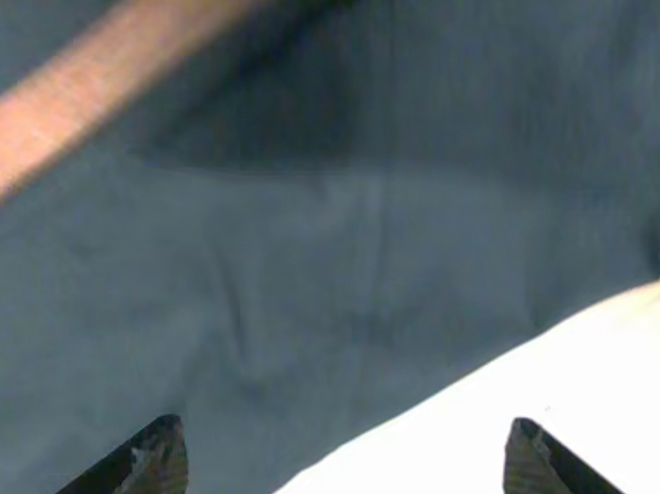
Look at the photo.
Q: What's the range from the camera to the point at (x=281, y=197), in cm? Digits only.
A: 18.0
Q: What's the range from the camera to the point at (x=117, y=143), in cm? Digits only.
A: 18.0
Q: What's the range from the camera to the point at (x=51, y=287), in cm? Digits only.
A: 19.0
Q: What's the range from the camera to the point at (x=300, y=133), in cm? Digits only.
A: 17.6
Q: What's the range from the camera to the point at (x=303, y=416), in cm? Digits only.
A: 19.3
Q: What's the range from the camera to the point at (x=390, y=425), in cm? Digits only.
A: 19.2
